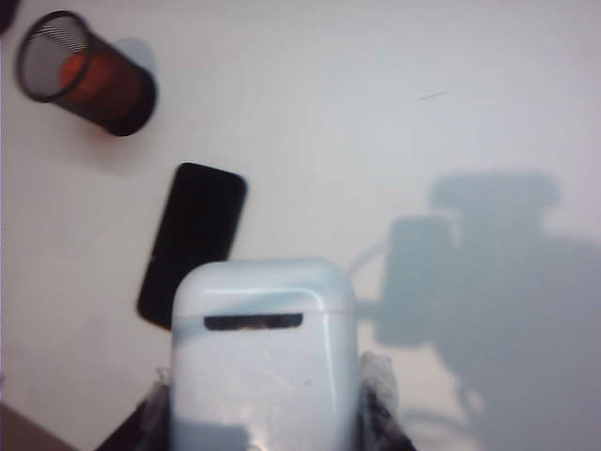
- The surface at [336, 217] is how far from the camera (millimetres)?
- ~382 mm.
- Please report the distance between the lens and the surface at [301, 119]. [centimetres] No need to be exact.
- ~41 cm.
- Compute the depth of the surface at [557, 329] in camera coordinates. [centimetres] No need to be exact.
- ~31 cm.
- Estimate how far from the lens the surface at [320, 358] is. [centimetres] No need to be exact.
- ~9 cm.
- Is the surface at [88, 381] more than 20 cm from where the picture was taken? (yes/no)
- Yes.
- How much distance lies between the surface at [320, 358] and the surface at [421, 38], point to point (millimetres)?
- ~367 mm.
